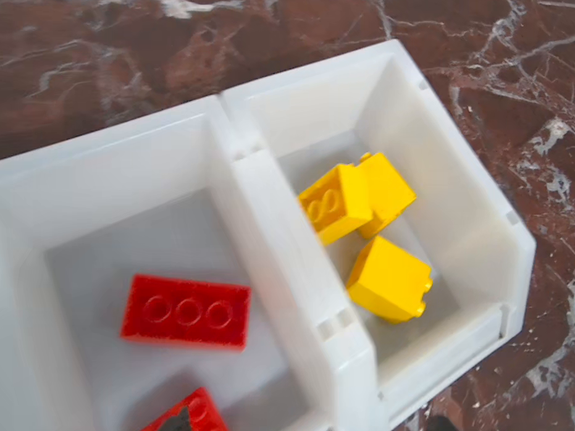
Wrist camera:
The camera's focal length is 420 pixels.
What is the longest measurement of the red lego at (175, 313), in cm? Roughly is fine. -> Taking its longest dimension, the red lego at (175, 313) measures about 6 cm.
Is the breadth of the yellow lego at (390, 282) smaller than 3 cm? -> no
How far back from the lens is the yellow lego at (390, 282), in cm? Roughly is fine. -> The picture puts the yellow lego at (390, 282) at a depth of 24 cm.
